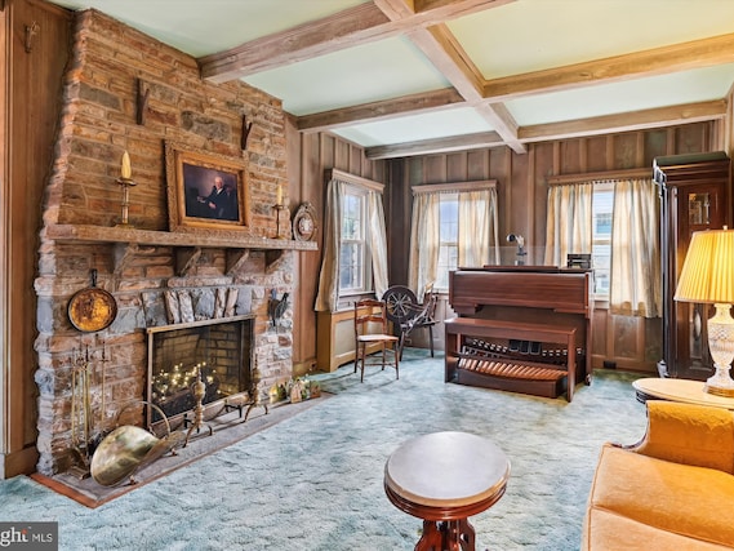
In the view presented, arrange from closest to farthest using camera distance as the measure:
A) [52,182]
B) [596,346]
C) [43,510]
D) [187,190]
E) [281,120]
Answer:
[43,510] → [52,182] → [187,190] → [281,120] → [596,346]

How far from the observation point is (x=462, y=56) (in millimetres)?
3243

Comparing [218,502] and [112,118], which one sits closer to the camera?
[218,502]

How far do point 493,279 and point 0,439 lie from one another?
436 centimetres

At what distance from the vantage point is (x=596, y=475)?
177cm

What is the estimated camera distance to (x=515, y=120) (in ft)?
15.9

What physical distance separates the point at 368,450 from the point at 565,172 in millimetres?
4399

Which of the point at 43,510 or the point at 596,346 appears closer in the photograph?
the point at 43,510

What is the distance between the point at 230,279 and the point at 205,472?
65.2 inches

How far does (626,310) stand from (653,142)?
2032 millimetres

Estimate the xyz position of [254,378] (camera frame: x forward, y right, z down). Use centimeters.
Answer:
(396, -103, 95)

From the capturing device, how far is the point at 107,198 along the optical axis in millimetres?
2954

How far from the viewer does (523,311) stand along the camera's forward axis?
488 centimetres

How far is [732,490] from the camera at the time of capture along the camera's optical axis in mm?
1573

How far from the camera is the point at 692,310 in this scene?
381 centimetres

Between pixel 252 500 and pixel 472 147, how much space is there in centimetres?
480

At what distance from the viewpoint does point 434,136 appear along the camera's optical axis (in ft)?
18.5

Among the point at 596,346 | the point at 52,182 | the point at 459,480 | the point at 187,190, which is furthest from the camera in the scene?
the point at 596,346

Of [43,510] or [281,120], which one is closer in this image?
[43,510]

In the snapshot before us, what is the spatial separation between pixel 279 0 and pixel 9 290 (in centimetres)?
241

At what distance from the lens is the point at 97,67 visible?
9.35ft

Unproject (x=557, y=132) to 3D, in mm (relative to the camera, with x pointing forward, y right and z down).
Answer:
(4860, 2215, -1658)

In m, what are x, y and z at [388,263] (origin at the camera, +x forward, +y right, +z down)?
(6.77, 0.36, -0.19)
